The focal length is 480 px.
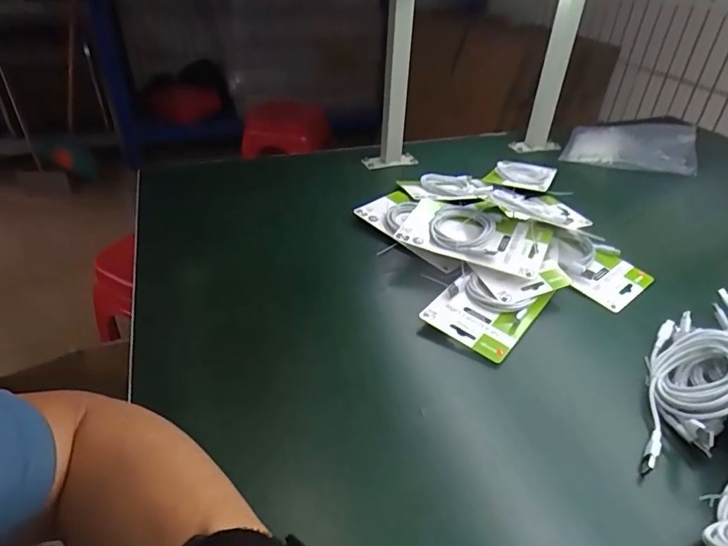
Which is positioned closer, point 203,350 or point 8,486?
point 8,486

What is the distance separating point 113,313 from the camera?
106.2 centimetres

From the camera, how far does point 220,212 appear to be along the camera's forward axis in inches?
34.83

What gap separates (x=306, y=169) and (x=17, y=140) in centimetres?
205.7

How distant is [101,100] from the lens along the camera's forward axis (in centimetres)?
227.4

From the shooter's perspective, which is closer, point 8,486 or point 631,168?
point 8,486

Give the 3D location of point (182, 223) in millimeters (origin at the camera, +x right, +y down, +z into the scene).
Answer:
(-328, -90, 872)

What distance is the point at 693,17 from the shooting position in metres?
1.461

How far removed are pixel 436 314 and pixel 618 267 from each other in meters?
0.272

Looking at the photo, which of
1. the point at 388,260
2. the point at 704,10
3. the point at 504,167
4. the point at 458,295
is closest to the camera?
the point at 458,295

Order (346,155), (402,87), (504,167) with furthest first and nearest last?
(346,155) > (504,167) > (402,87)

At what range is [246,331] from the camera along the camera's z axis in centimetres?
63.3

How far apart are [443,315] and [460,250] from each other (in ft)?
0.310

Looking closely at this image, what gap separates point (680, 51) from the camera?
5.011ft

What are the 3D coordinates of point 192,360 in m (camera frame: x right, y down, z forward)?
(-0.234, 0.120, 0.658)

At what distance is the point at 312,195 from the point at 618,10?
1407 millimetres

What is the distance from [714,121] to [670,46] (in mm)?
285

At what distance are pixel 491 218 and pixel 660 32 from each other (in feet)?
4.723

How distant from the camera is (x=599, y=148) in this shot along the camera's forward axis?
91.9 cm

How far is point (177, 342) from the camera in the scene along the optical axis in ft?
2.103

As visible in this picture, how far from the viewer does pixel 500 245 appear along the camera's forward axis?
58.8cm

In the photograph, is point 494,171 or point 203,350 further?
point 494,171

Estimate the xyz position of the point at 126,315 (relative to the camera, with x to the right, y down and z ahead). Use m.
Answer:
(-0.526, 0.094, 1.069)
